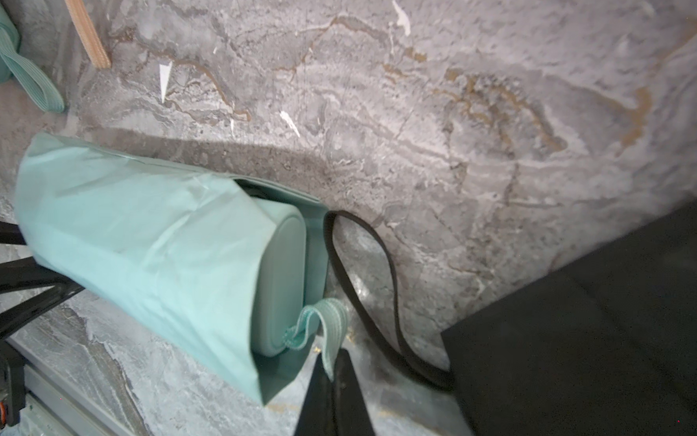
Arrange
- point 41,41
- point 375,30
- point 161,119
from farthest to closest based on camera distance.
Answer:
1. point 41,41
2. point 161,119
3. point 375,30

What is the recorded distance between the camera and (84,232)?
3.64 inches

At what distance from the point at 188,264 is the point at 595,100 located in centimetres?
12.7

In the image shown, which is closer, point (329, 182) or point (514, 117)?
point (514, 117)

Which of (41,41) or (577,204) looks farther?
(41,41)

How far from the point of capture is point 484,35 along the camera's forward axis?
0.088 m

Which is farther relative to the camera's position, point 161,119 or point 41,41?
point 41,41

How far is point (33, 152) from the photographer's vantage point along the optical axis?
0.366ft

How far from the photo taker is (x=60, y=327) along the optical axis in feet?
0.680

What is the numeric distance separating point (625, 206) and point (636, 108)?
26 millimetres

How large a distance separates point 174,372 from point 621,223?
0.727 ft

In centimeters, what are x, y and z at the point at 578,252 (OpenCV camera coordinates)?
(7.0, 1.0, 8.4)

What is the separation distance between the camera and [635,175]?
78mm

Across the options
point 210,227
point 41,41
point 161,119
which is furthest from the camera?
point 41,41

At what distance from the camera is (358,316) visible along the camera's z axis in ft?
0.367

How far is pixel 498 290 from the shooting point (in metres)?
0.093

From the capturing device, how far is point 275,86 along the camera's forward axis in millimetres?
116

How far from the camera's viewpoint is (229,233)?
0.077 m

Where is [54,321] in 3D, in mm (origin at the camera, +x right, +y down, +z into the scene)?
(-249, 81, 210)

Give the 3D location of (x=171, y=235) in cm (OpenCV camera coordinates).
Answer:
(-5.6, 0.5, 8.1)

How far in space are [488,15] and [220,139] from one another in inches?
4.74

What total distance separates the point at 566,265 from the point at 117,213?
0.482 feet

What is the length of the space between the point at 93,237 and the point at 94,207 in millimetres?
11
